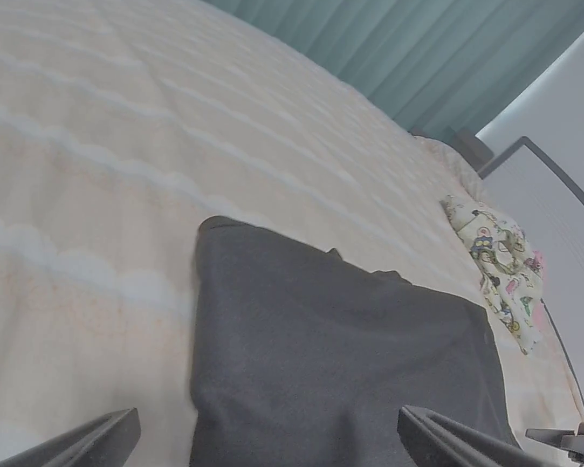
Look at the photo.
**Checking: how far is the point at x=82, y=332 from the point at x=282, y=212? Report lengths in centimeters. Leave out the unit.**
15.8

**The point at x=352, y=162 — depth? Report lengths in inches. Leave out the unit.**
16.0

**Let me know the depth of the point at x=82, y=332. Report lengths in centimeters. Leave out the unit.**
8.5

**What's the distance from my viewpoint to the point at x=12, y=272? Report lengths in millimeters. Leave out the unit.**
80

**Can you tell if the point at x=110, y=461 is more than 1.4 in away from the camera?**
yes

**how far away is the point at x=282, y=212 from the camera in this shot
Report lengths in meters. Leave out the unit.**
0.215

